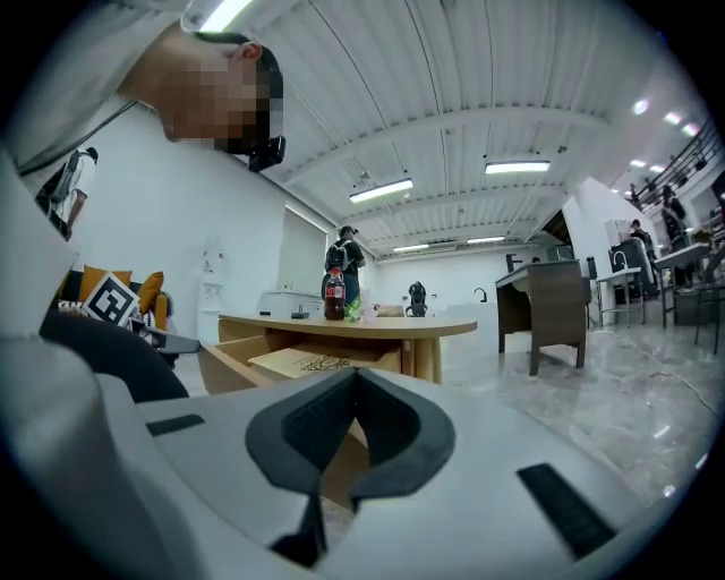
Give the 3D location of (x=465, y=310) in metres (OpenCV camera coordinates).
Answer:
(1.554, 0.361, 2.308)

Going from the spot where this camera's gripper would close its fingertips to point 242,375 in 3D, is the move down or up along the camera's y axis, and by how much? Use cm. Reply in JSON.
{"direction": "down", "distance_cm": 4.4}

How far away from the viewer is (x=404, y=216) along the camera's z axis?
4.32m

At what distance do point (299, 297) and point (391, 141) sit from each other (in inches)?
103.21

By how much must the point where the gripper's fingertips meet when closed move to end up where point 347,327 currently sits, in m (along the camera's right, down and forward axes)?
(-0.015, 0.016, 0.176)

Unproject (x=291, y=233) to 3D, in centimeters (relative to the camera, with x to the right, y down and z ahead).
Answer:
(-137.4, -105.8, 322.3)

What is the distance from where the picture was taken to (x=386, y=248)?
593.6 centimetres

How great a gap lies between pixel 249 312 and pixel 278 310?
0.45 m

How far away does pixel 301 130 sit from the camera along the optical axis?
188.6 centimetres

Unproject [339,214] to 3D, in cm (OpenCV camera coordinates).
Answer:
(-54.8, -187.4, 424.5)

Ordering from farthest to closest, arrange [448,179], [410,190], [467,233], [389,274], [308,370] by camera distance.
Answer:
[389,274]
[467,233]
[410,190]
[448,179]
[308,370]

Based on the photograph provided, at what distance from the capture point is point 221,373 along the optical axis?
0.626 feet

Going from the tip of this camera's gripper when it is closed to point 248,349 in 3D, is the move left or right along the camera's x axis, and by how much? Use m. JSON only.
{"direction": "left", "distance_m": 0.257}

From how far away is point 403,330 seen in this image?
0.25m

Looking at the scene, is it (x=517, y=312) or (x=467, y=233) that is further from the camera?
(x=467, y=233)

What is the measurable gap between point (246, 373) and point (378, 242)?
588.3 cm

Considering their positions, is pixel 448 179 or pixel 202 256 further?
pixel 448 179

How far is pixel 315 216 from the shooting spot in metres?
3.90

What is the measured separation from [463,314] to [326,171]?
3327 millimetres

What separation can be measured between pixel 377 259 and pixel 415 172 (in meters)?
3.68

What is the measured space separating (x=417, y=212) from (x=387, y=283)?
2.65 meters

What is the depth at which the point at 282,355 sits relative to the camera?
31.8cm

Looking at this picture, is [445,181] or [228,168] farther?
[445,181]

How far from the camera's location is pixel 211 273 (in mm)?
1578

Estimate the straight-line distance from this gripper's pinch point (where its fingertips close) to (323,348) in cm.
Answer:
28.2

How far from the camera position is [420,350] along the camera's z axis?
298mm

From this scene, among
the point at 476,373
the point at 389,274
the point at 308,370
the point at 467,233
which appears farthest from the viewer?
the point at 389,274
